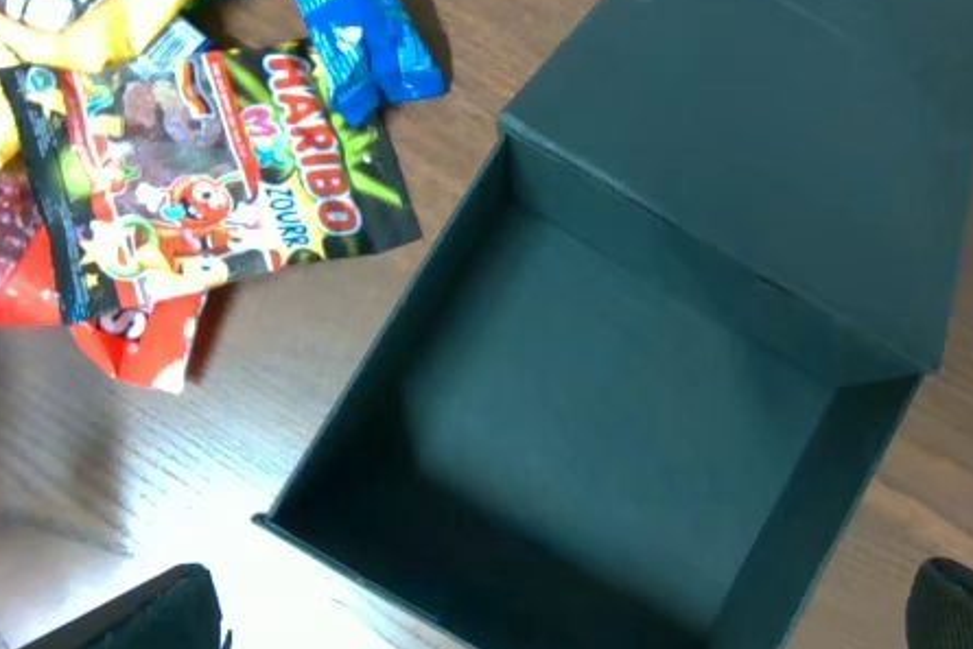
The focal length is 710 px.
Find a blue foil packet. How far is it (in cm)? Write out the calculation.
Position in the image: (368, 42)
Edge pixels: (318, 47), (407, 17)
Size in the image = sqrt((407 - 318)^2 + (47 - 17)^2) = 94 px
True size ≈ 4.5 cm
Distance from the camera = focal length * true size / size in the image = 710 * 4.5 / 94 = 34.0 cm
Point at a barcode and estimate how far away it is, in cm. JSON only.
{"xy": [178, 44], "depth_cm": 33.6}
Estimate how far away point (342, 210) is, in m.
0.348
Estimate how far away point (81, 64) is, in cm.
31.7
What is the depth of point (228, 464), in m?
0.343
